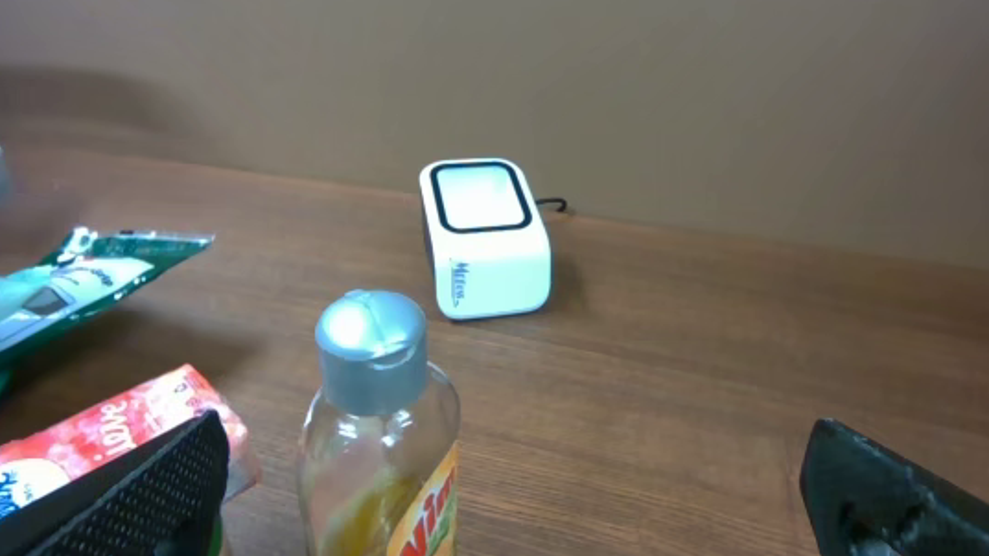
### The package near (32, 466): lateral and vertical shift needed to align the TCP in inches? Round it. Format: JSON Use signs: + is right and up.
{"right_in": -6, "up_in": -3}

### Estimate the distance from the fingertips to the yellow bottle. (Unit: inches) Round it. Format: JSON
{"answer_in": 4}

